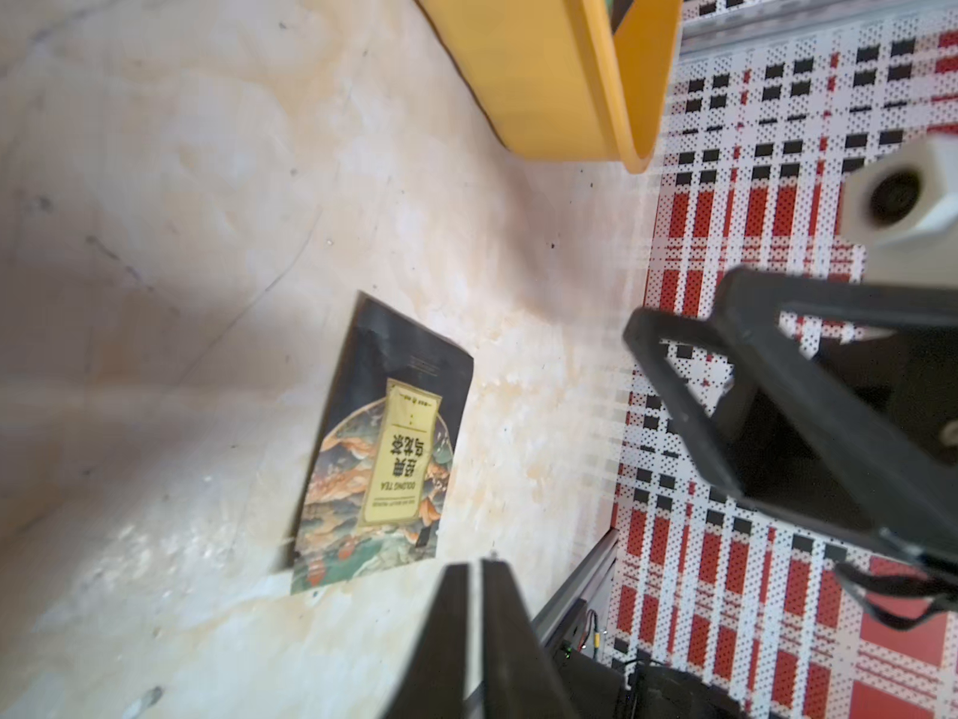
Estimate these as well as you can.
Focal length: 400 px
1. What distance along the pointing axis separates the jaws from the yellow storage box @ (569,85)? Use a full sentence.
Only counting the approach direction, the yellow storage box @ (569,85) is forward of the fingertip plane by 10.8 centimeters.
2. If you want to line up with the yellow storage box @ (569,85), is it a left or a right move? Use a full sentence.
In the photo, the yellow storage box @ (569,85) is found to the right of the gripper.
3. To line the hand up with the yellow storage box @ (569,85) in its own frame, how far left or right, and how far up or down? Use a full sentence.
In the tool frame, pointing the fingers straight at the yellow storage box @ (569,85) calls for a shift of 3.5 centimeters to the right and 10.3 centimeters up.
